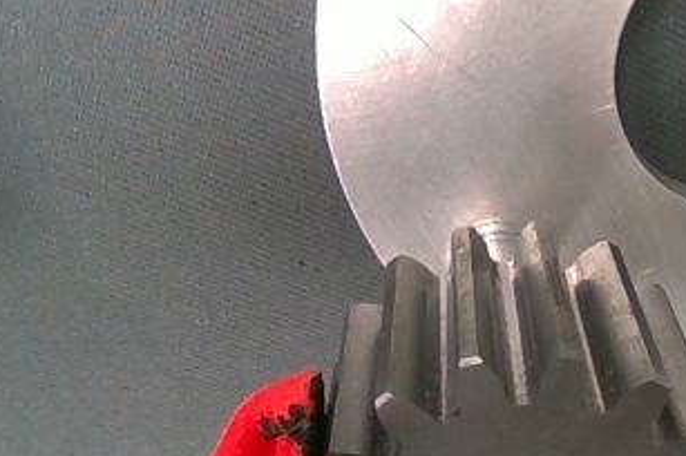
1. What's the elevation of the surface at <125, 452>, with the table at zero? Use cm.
approx. 0.0 centimetres
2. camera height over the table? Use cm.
approx. 13.0 centimetres
